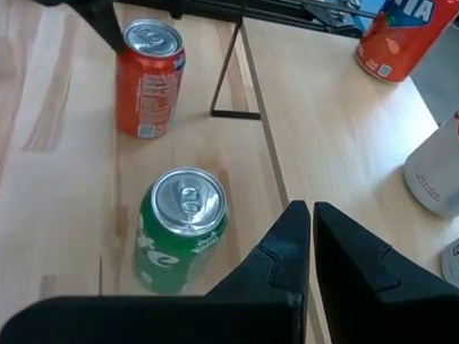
1. The orange-red can seen at [427, 0] to the green Sprite can seen at [184, 209], how far (centimeters)?
27.0cm
2. distance camera the green Sprite can seen at [184, 209]
(Unit: centimeters)
25.5cm
3. How wide does the green Sprite can seen at [184, 209] measure (centimeters)?
5.7cm
